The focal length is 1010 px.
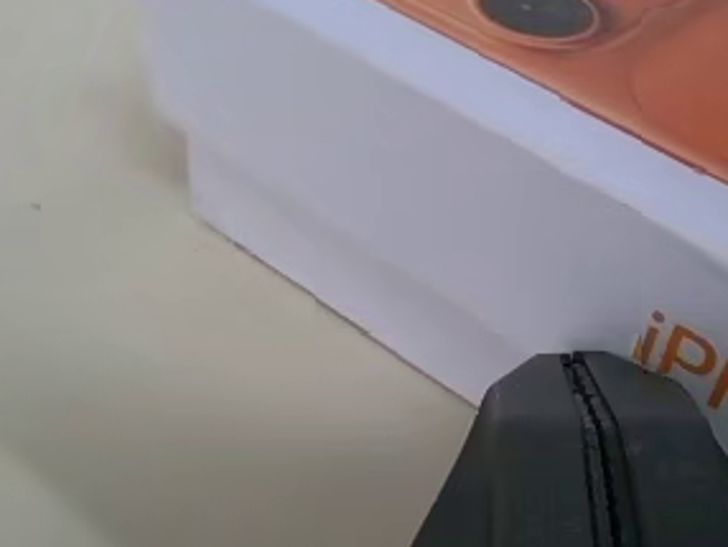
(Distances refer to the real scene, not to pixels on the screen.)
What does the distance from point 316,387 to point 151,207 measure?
40 millimetres

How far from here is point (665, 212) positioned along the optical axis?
85mm

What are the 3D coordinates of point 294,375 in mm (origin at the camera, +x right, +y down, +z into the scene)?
(-8, 12, 122)

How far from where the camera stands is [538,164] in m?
0.091

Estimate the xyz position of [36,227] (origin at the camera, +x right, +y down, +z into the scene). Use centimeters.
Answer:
(-4.3, -0.6, 13.9)

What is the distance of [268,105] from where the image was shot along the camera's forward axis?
0.115m

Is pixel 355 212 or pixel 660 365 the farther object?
pixel 355 212

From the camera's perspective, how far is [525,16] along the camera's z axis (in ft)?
0.361

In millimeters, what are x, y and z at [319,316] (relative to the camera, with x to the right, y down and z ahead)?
(-5, 6, 129)

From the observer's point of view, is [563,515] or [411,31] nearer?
[563,515]

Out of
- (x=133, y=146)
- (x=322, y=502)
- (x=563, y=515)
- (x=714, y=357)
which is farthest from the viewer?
(x=133, y=146)

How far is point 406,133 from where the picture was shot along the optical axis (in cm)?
10.2

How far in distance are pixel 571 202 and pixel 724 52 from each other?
0.033m

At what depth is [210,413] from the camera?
4.59 inches

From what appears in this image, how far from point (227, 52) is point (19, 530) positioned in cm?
5.5

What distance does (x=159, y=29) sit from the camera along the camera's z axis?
123 mm

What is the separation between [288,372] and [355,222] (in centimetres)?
2.0

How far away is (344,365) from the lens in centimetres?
12.3

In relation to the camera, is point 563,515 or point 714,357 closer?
point 563,515

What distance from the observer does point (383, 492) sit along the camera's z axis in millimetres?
109

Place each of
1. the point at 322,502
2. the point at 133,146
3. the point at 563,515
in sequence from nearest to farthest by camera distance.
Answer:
the point at 563,515 < the point at 322,502 < the point at 133,146
